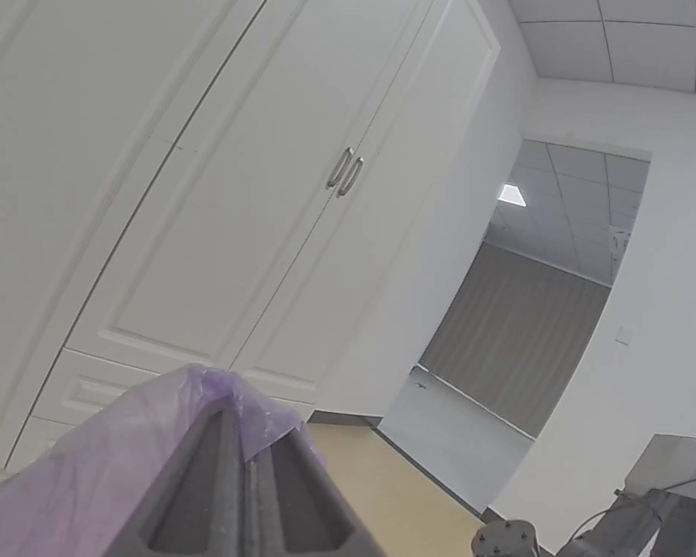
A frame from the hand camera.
(1) whether the surface at (556, 358) is farther from the viewer than the surface at (352, 367)
Yes or no?
Solution: yes
(2) the surface at (514, 216) vs the surface at (445, 283), which is further away
Solution: the surface at (514, 216)
(3) How distant is the surface at (514, 216) from the surface at (445, 283)?
Solution: roughly 3.78 m
(4) Estimate the camera's range to the surface at (405, 203).
Solution: roughly 1.13 m
(5) Order the surface at (521, 223) and the surface at (383, 432) by distance to the camera: which is closest?
Solution: the surface at (383, 432)
(6) Q: distance between the surface at (352, 367) and the surface at (521, 223)?
Solution: roughly 4.72 m
